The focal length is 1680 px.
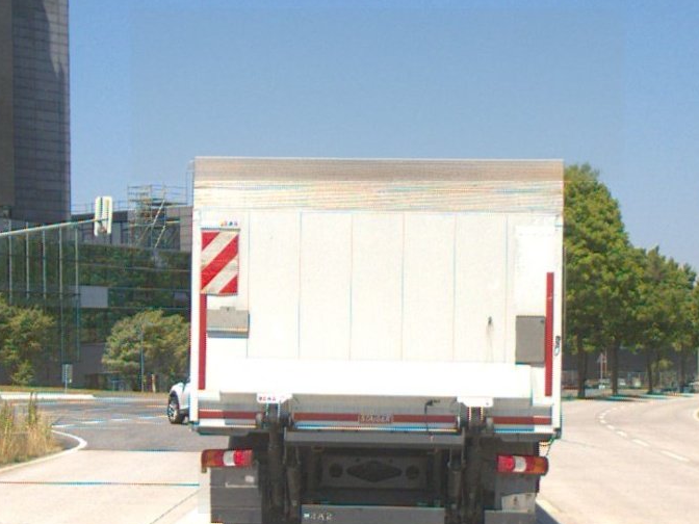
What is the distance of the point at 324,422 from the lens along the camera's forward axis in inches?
439

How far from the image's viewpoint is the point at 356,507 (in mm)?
11612

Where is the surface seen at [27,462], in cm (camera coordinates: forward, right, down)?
(2540, -491, 290)

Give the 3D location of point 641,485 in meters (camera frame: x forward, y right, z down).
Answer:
(22.61, 3.93, 2.87)

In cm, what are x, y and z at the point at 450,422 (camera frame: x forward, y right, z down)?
(1110, 67, 102)

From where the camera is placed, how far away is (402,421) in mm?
11158

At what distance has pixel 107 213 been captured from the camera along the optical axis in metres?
60.6

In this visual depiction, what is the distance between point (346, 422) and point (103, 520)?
575cm

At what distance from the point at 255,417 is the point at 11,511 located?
6.75 m

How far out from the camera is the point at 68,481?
21.2 meters

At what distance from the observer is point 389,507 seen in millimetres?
11686

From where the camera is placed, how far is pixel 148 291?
35.9 feet

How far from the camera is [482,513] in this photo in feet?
38.0

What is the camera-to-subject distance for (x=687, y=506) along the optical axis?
1913cm
